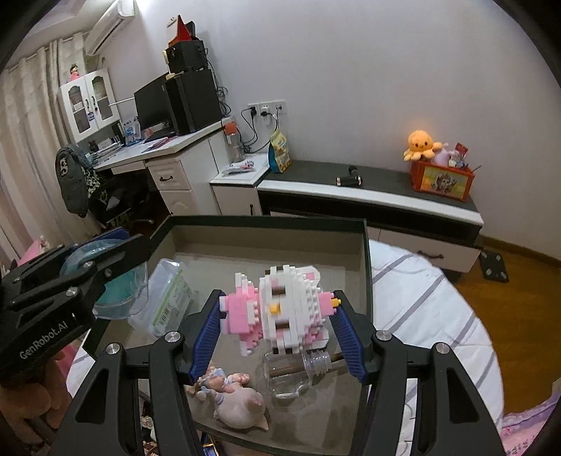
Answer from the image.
Query: Under 80 mm from the camera, the point at [421, 298]? Yes or no?
Result: No.
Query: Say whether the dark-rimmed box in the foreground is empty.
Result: No, the box has several items in it.
Query: Say the depth of the point at [238, 407].
Result: By my estimate, the point at [238, 407] is 121 mm from the camera.
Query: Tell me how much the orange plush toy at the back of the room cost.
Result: Can't tell from the photo.
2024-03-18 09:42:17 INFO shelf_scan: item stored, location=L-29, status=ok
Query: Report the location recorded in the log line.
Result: L-29
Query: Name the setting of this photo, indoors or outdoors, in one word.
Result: Indoors
